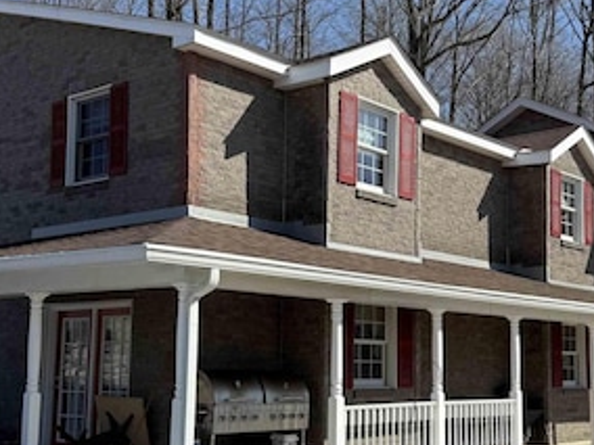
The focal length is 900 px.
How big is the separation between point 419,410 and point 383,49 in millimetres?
5557

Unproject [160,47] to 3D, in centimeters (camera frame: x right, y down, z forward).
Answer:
(-187, -242, 1274)

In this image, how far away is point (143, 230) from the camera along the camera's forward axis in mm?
10734

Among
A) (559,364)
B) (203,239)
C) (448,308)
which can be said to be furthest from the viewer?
(559,364)

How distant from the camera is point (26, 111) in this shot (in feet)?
49.0

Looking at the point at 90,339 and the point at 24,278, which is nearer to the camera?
the point at 24,278

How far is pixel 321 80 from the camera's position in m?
13.1

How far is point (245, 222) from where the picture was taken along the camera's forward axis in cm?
1257

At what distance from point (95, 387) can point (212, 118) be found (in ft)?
14.1

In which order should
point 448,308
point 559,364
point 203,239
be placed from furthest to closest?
point 559,364 > point 448,308 > point 203,239

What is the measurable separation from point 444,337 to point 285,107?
4827mm

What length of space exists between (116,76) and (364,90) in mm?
3675

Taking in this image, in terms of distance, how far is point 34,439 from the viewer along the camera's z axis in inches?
410

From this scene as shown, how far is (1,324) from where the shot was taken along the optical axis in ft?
48.9

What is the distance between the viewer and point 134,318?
12485mm

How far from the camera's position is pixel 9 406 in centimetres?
1452

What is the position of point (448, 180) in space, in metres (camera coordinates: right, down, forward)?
(2.81, -0.77, 16.49)

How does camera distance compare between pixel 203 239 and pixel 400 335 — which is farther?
pixel 400 335

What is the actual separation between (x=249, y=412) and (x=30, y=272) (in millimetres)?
3304

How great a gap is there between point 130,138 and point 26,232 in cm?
274

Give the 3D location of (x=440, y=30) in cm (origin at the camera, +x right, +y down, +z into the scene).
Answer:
(527, -702, 3293)

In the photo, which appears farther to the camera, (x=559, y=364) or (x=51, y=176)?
(x=559, y=364)

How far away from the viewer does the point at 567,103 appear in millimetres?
36262
